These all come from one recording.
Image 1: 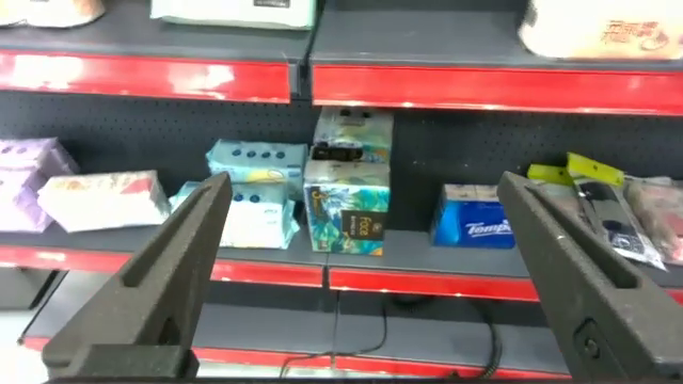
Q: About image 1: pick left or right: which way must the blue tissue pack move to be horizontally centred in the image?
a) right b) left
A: b
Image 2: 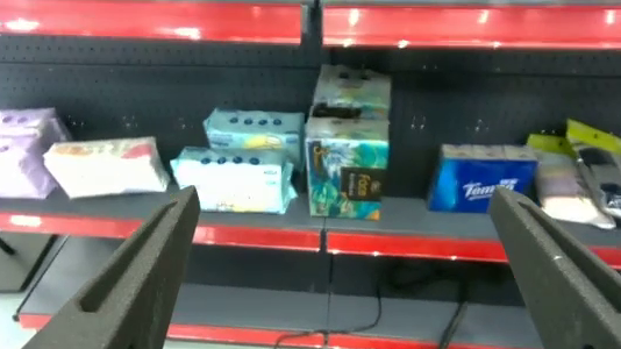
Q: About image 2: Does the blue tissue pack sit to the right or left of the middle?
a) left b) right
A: b
